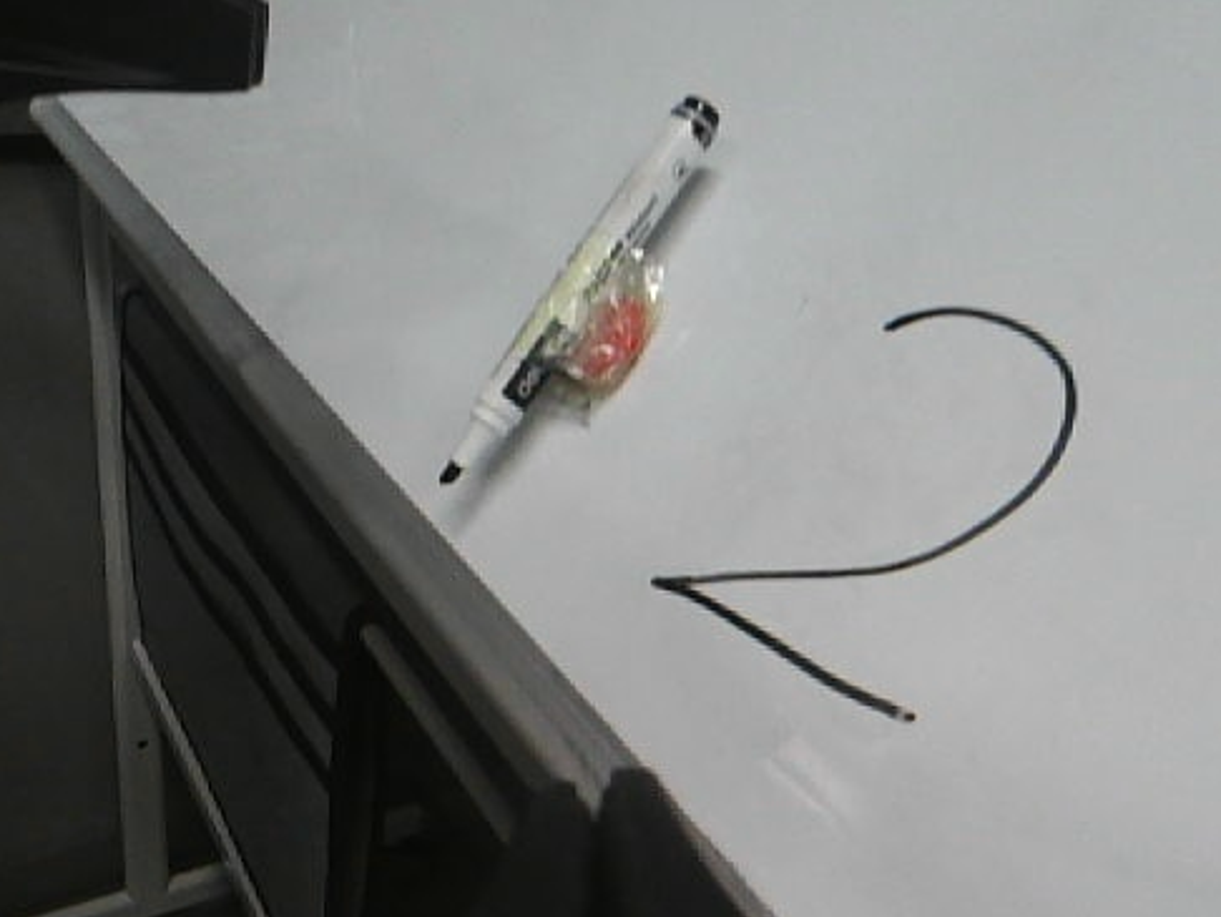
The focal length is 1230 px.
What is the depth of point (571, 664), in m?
0.327
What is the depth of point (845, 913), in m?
0.255
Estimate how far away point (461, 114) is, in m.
0.491
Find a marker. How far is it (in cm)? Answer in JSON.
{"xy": [649, 189], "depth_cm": 36.7}
